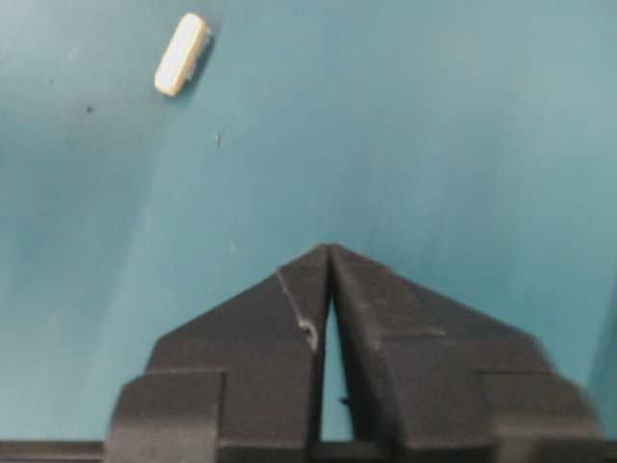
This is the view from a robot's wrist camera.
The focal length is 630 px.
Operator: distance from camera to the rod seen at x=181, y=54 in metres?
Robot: 0.189 m
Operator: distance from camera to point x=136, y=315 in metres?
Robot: 0.185 m
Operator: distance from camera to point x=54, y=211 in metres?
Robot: 0.188 m
